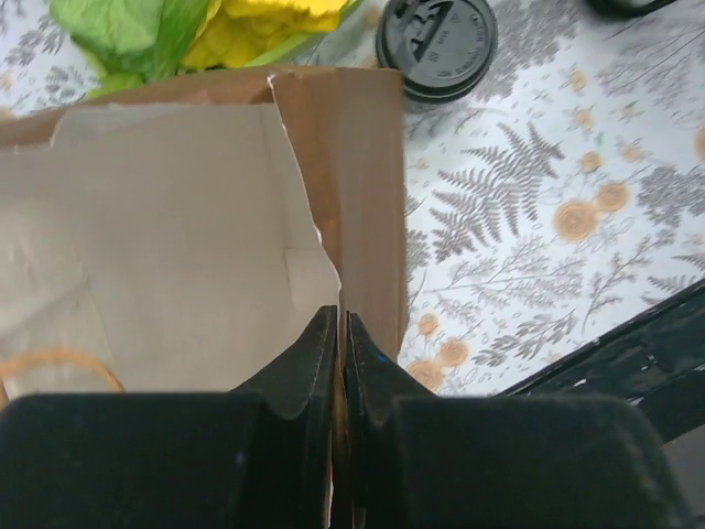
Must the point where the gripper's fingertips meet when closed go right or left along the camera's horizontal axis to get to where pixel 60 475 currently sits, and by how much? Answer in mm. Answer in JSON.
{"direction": "left", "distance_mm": 18}

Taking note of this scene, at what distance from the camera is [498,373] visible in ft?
1.445

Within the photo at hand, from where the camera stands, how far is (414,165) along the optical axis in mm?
423

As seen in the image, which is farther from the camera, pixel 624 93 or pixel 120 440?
pixel 624 93

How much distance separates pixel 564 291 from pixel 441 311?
0.123 meters

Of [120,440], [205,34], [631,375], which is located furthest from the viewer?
[631,375]

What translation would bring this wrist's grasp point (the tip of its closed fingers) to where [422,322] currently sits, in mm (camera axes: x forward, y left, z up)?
(291, -81, -37)

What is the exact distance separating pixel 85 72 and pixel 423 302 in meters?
0.417

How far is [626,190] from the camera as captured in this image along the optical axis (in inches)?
16.20

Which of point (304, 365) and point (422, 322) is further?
point (422, 322)

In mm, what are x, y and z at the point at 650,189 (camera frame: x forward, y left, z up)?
(410, -294, 76)

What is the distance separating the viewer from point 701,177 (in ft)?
1.329

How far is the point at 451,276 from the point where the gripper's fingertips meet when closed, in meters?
0.304

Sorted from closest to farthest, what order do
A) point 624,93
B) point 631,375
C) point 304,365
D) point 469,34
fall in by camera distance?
point 304,365 → point 469,34 → point 624,93 → point 631,375

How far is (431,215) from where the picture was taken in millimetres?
428

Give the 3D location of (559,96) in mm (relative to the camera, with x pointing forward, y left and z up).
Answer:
(406, -204, 163)

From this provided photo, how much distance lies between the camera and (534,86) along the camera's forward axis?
407 mm

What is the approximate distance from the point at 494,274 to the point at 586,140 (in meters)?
0.154

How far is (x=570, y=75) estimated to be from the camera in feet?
1.323

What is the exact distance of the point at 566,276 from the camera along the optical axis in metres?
0.425

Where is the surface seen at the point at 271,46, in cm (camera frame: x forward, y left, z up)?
(34.8, 5.9, 17.9)

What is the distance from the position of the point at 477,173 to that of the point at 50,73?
1.465ft

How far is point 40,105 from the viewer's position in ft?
1.453

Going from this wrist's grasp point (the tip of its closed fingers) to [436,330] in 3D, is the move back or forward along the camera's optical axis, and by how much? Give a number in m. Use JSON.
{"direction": "forward", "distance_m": 0.291}

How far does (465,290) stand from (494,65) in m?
0.217

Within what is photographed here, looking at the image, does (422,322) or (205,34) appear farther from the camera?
(422,322)

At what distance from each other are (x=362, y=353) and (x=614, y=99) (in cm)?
43.1
